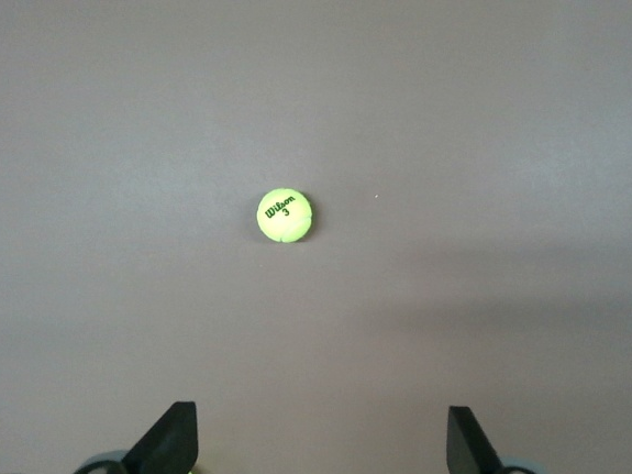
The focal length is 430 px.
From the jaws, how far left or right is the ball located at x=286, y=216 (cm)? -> Estimate: 6.7 centimeters left.
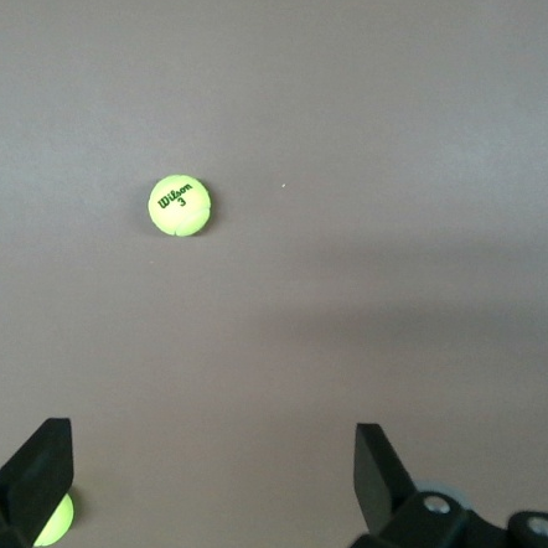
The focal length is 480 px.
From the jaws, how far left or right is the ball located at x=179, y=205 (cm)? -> Estimate: 6.0 centimeters left.
